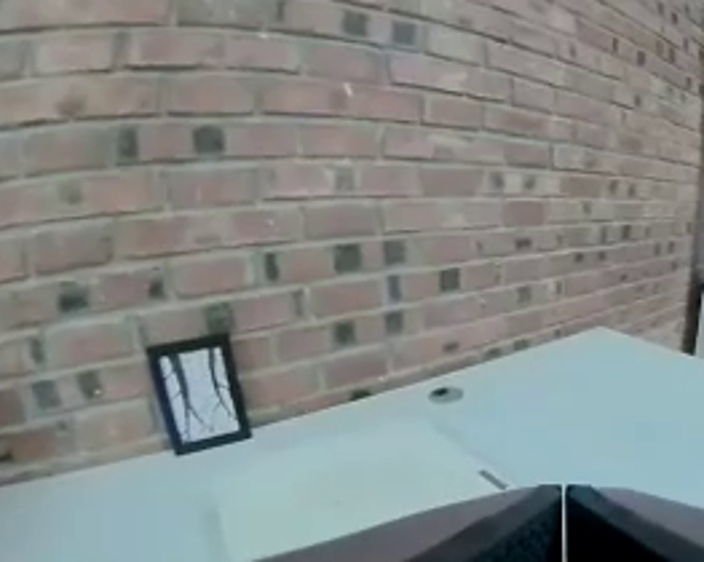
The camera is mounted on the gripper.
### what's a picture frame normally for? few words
displaying a picture or photo

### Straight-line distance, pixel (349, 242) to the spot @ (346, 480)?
36.0cm

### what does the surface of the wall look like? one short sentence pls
It's reddish brick with pale mortar lines and scattered dark patches.

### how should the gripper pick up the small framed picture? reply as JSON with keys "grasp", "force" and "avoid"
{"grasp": "pinch the frame by its edges", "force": "gentle", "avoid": "pressing on the front face"}

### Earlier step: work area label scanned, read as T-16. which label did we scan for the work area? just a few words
T-16

